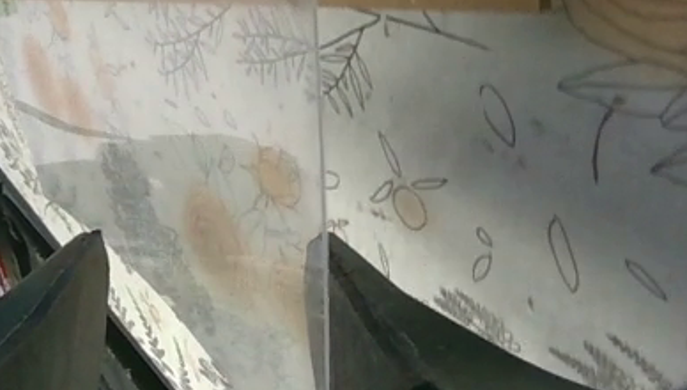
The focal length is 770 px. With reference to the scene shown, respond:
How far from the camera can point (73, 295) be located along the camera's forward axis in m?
0.106

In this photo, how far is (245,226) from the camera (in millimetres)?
217

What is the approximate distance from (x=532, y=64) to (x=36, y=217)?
38.8 centimetres

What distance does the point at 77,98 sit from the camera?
11.60 inches

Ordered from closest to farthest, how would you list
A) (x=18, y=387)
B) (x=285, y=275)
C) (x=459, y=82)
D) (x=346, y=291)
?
(x=18, y=387)
(x=346, y=291)
(x=459, y=82)
(x=285, y=275)

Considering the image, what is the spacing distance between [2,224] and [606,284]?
0.464m

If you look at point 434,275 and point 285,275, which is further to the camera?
point 285,275

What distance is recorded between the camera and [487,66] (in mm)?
127

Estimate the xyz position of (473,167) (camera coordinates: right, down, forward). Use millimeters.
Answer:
(22, -5, 139)

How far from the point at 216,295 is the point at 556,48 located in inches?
6.46

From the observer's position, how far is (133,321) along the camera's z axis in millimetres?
347

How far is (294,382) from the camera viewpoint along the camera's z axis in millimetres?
229

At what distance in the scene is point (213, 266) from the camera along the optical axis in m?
0.246

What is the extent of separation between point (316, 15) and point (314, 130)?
0.091 ft

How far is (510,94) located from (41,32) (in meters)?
0.237

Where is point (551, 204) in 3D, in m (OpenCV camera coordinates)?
(0.032, 0.001, 0.129)

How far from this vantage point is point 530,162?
5.06 inches

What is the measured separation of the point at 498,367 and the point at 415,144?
69 millimetres

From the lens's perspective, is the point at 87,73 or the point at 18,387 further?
the point at 87,73

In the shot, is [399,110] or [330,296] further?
[399,110]

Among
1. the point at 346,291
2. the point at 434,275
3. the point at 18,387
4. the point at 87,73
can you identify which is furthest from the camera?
the point at 87,73

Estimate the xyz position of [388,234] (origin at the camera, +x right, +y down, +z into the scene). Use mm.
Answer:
(9, 8, 166)

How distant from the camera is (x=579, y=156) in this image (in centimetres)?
12.1
